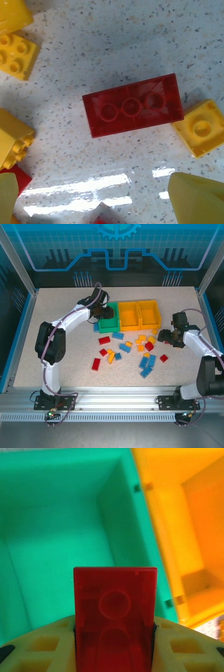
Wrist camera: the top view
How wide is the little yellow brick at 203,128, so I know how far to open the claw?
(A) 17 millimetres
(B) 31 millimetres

B

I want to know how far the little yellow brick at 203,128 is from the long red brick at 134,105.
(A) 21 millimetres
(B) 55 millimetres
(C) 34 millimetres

B

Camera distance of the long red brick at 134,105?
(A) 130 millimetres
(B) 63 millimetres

A

